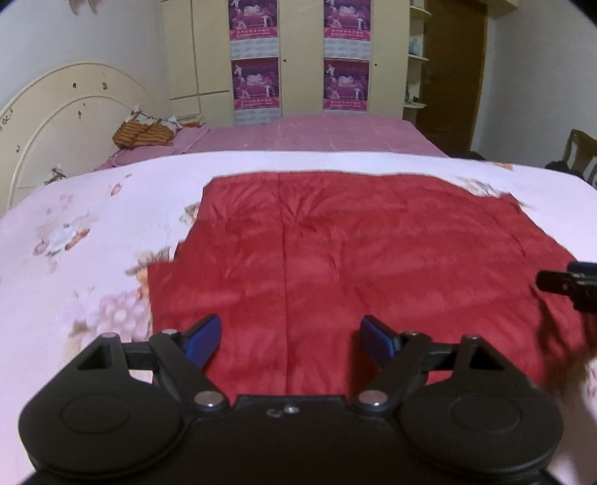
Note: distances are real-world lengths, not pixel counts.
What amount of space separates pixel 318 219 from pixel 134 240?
0.741 feet

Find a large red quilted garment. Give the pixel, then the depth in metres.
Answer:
(355, 254), 0.229 metres

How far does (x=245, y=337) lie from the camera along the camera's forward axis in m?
0.171

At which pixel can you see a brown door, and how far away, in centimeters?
(452, 75), 211.2 centimeters

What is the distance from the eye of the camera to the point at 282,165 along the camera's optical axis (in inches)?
18.08

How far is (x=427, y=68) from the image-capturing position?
2100 mm

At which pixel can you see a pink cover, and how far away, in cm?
(310, 134), 138.4 cm

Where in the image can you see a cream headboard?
[63,131]

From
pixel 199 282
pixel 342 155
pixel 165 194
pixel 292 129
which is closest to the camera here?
pixel 199 282

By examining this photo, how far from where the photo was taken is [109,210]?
1.177ft

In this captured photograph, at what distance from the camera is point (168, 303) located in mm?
190

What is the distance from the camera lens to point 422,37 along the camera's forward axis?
1.878 m

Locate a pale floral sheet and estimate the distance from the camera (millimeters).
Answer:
[82,239], 307 millimeters

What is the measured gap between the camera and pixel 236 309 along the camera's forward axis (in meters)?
0.186

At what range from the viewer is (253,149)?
51.34 inches

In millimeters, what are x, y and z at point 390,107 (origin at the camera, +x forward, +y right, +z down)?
(2050, 827, -1265)

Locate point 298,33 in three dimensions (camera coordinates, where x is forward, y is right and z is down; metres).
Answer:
(1.640, 0.028, -1.705)

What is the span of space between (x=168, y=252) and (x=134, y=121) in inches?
60.88

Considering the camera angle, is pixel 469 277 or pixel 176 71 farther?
pixel 176 71

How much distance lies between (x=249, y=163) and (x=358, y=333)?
378 mm

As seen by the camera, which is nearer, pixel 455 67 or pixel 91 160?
pixel 91 160

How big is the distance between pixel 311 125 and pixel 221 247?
4.871ft
